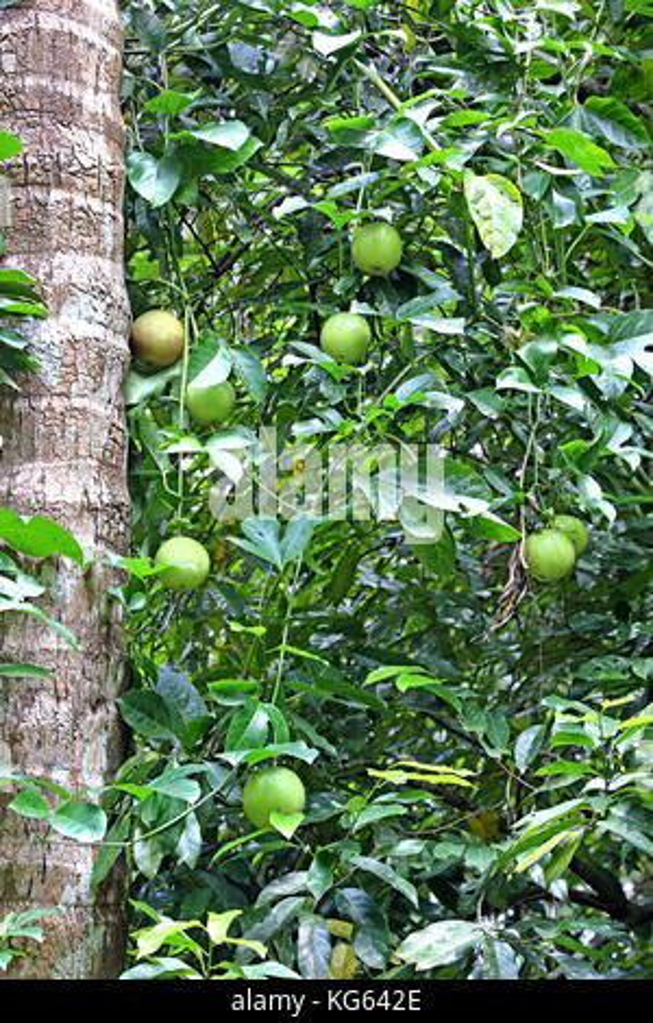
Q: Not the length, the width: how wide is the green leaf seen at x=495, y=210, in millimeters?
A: approx. 53 mm
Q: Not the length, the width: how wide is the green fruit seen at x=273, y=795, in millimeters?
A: approx. 61 mm
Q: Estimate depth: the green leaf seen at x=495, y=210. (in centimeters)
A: approx. 197.4 cm
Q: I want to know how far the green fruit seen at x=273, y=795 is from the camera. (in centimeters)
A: approx. 182.3 cm
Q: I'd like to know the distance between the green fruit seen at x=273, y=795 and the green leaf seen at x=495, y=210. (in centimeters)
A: approx. 65.0 cm
